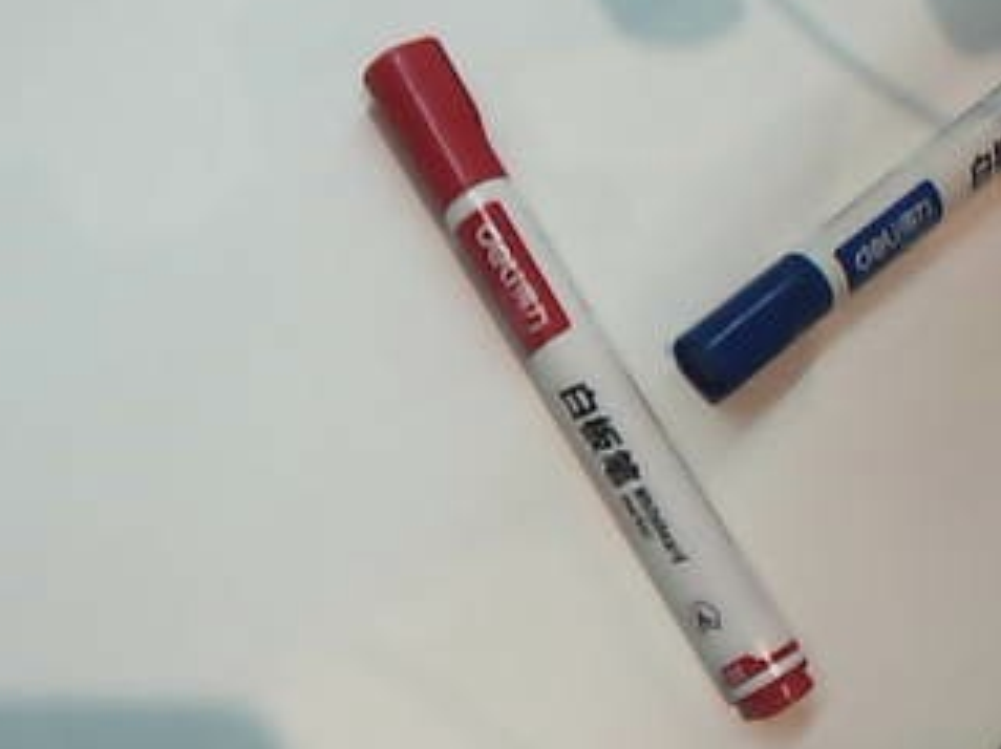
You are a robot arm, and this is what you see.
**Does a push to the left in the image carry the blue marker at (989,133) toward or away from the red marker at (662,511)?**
Toward

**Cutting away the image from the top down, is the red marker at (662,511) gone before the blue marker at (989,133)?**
No

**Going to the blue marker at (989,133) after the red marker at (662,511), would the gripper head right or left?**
Right

